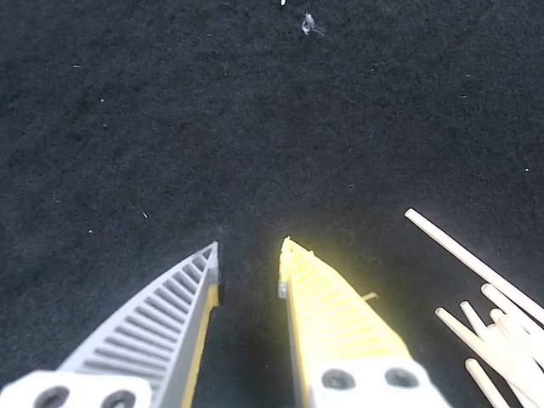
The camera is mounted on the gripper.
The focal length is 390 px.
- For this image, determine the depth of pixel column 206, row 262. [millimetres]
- ~122 mm
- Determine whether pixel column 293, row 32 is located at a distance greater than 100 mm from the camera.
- Yes
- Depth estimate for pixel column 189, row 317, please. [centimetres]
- ~10 cm
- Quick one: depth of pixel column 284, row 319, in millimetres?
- ~163 mm
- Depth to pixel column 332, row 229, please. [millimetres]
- ~174 mm
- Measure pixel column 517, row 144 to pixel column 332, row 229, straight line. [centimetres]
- ~11 cm
